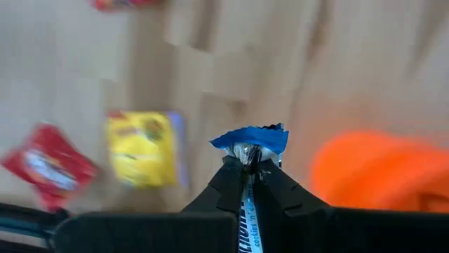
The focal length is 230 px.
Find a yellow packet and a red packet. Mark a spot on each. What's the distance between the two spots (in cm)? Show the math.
Yellow packet: at (141, 132), depth ≈ 23.4 cm
Red packet: at (47, 162), depth ≈ 25.1 cm
Gap across the image ≈ 11.7 cm
Depth gap = 25.1 - 23.4 = 1.7 cm
Distance = √(gap across the image² + depth gap²) = √(11.7² + 1.7²) = 11.8 cm
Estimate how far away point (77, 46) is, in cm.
22.2
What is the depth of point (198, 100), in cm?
23.3
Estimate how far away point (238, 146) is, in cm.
9.6
